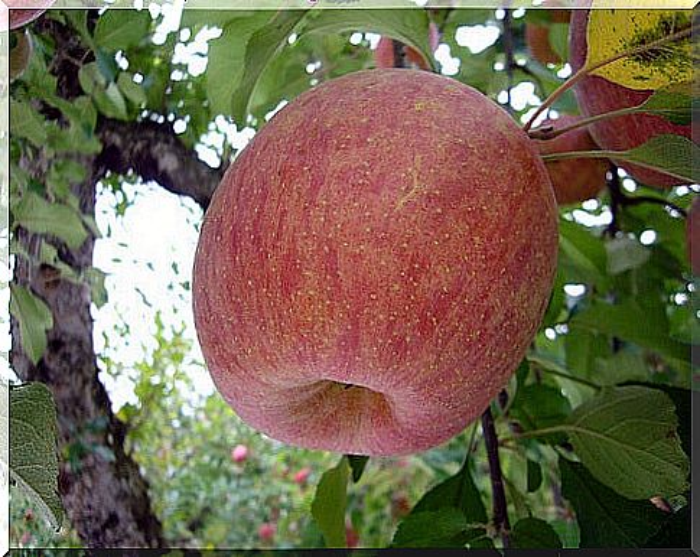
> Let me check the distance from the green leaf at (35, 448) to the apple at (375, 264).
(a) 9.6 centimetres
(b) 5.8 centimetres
a
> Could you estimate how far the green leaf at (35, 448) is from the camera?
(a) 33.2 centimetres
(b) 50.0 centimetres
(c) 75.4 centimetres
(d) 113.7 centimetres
a
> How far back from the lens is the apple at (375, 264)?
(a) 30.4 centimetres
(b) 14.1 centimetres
a
